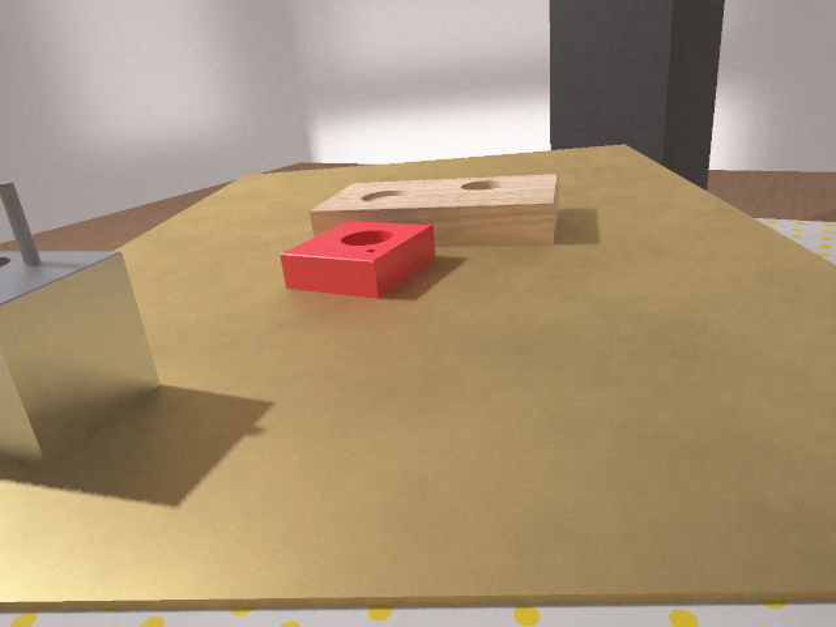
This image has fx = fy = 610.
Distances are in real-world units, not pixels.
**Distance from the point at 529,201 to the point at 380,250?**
~10.2 centimeters

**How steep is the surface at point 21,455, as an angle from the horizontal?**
~90 degrees

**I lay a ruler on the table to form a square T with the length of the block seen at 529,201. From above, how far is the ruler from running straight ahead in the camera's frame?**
~13 degrees

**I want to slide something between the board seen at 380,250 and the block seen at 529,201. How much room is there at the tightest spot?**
~0.9 centimeters

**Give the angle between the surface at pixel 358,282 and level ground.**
~90 degrees

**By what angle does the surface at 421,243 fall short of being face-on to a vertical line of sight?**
~90 degrees

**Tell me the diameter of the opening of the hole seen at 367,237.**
~2.9 centimeters

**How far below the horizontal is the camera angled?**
~23 degrees

